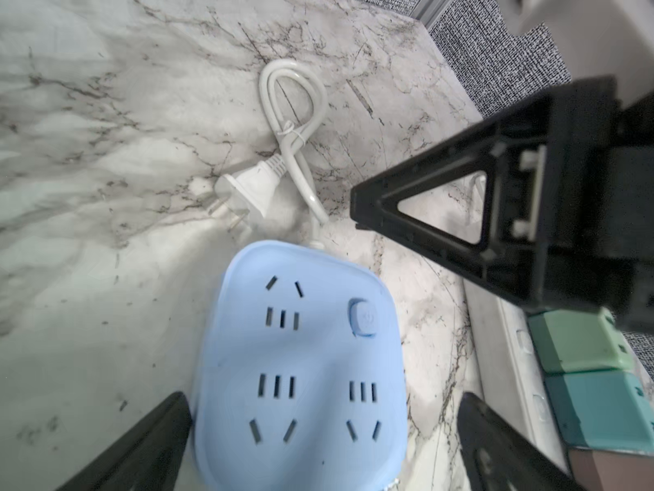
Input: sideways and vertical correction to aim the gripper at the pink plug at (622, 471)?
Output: 0.18 m to the right, then 0.09 m down.
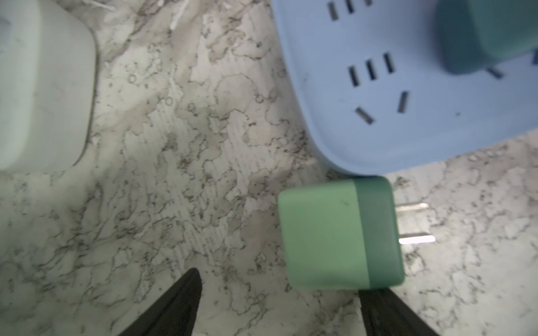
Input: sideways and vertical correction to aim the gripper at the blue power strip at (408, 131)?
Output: 0.06 m to the right, then 0.07 m up.
